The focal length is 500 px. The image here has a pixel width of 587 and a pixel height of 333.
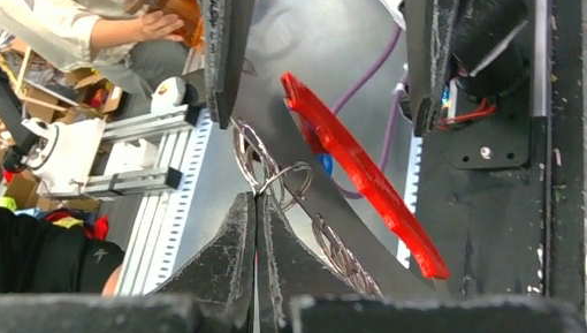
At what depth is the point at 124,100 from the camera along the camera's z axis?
107.23 inches

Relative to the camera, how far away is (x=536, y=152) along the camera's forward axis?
17.78 inches

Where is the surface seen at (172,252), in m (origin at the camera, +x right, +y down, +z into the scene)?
(-0.175, 0.123, 0.706)

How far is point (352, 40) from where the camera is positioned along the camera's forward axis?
0.650m

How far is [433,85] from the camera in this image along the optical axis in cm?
12.3

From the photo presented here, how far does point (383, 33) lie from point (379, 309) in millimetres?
624

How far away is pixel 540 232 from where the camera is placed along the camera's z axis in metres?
0.426

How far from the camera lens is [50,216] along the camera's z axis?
222.4 cm

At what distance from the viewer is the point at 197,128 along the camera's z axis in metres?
0.783

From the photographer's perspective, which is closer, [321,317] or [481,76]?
[321,317]

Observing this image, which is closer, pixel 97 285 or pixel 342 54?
pixel 342 54

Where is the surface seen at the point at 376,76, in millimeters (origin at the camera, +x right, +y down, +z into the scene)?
(99, -108, 600)

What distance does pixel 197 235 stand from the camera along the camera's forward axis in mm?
686

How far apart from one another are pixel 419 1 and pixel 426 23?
0.013m

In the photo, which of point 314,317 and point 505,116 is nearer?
point 314,317

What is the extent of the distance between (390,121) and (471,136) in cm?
9.5

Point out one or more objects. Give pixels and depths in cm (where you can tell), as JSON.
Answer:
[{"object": "ring", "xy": [284, 180]}, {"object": "fob", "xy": [358, 169], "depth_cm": 22.3}]

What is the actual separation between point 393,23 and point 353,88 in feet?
0.313
